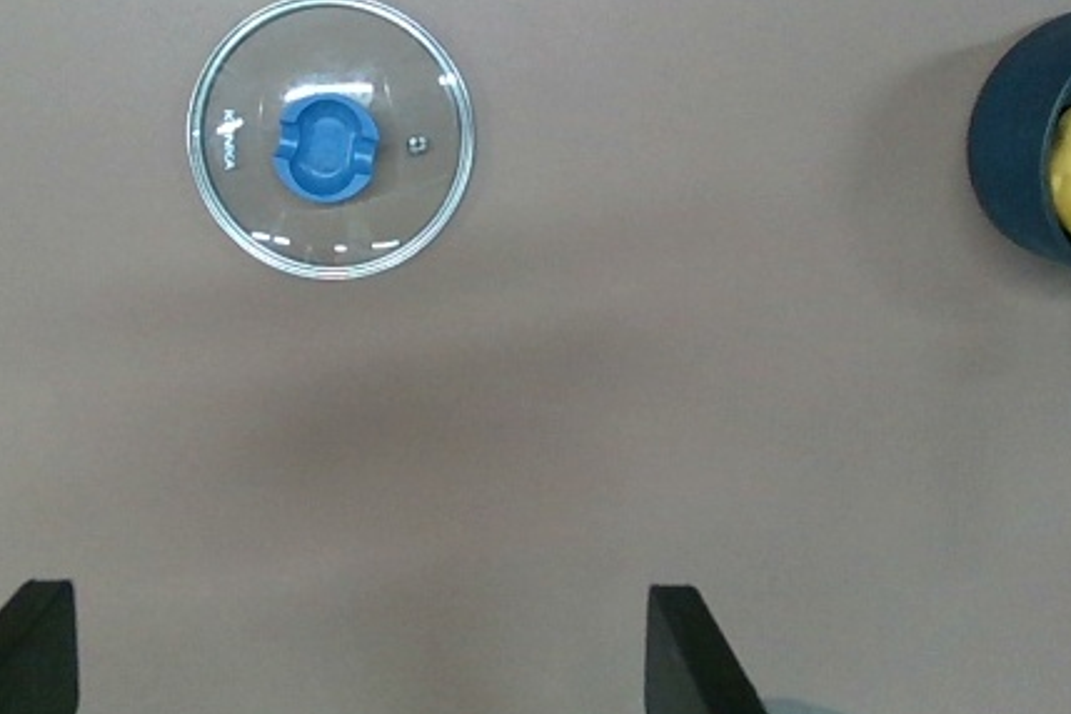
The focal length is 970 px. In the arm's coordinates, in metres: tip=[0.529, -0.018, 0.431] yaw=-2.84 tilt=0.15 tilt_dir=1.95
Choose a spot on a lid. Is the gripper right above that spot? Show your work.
Lid: at (333, 138)
Where the gripper would land: (400, 174)
Offset right in the image ≈ -0.036 m
Offset up in the image ≈ 0.030 m
Image right, in the arm's axes = (cos(yaw), sin(yaw)) = (cos(-2.84), sin(-2.84)) = (-0.955, -0.297)
Image up, in the arm's axes = (-sin(yaw), cos(yaw)) = (0.297, -0.955)
Move = offset right × image right + offset up × image up = -0.036 × (-0.955, -0.297) + 0.030 × (0.297, -0.955) = (0.043, -0.018) m
Goal = tip + move = (0.529, -0.018) + (0.043, -0.018) = (0.572, -0.036) m
Length of the move = √(0.043² + (-0.018)²) = 0.047 m
Lined up (within 0.02 m)? 0.047 ≥ 0.02, so no
